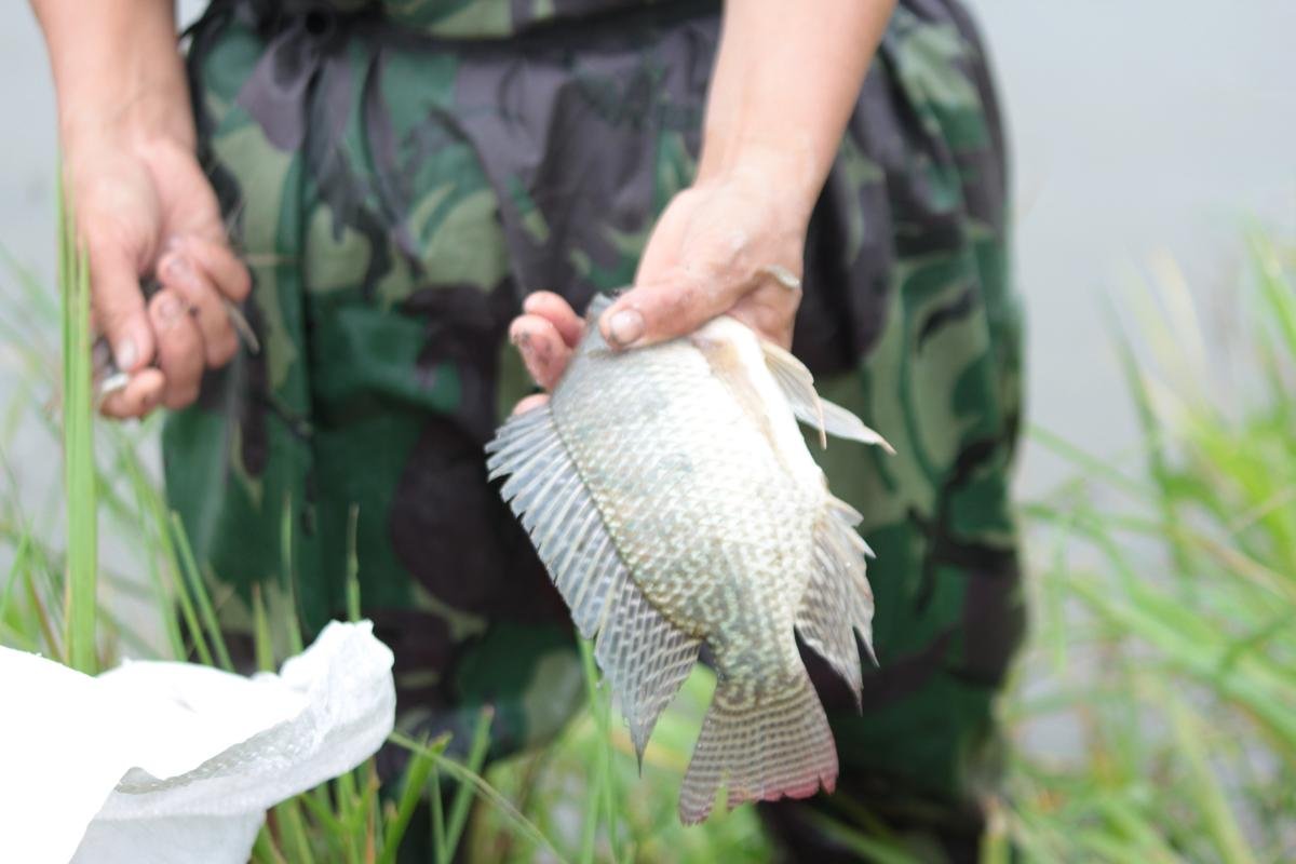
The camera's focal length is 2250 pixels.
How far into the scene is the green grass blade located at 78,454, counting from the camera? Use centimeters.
79.5cm.

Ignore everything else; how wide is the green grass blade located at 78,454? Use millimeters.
10mm.

